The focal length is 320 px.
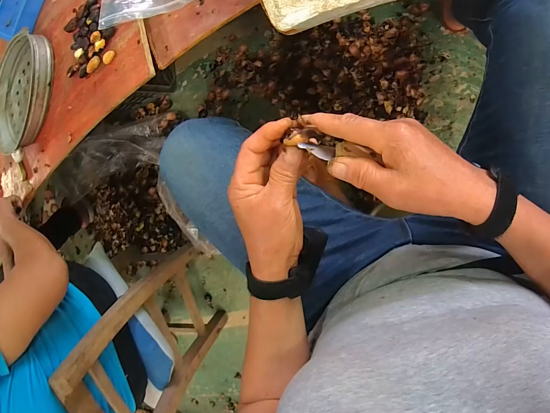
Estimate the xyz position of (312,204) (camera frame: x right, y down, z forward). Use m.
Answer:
(0.049, -0.003, 0.426)

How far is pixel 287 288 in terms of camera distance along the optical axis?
306 millimetres

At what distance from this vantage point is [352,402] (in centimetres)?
18.2

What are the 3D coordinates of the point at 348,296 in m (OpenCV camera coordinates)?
(0.082, 0.102, 0.345)

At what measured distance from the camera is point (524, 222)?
0.20 metres

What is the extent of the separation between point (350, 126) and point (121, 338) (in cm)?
59.7

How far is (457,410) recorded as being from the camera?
14.4 cm

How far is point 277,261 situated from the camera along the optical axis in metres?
0.29

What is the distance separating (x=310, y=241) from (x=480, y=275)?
18.8 centimetres

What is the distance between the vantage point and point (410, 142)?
0.21 meters

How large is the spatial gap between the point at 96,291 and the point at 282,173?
1.890 ft

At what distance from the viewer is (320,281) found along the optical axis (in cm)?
40.0

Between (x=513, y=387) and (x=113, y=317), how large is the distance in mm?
608

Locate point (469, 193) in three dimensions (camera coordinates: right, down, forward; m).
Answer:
(0.142, -0.013, 0.205)

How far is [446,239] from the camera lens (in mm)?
336

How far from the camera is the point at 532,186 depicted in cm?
25.4

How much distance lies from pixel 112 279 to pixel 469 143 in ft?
2.35

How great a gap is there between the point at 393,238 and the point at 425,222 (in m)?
0.05
